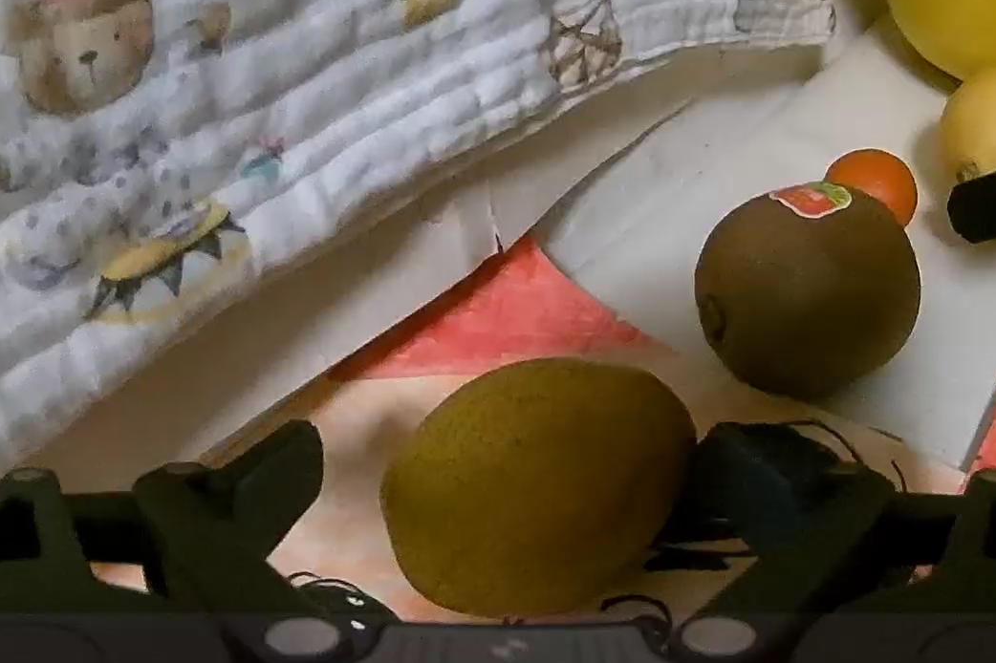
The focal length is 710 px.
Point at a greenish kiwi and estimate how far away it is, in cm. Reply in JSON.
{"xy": [538, 486], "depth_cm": 12.7}
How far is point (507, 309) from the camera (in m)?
0.220
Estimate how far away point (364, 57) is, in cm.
15.1
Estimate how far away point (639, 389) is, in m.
0.147
